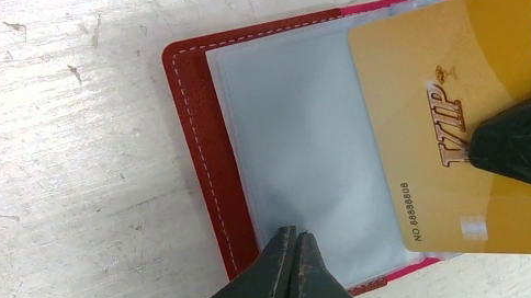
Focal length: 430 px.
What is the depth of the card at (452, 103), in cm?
14.2
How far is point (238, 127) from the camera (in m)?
0.14
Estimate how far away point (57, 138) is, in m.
0.12
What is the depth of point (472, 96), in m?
0.13
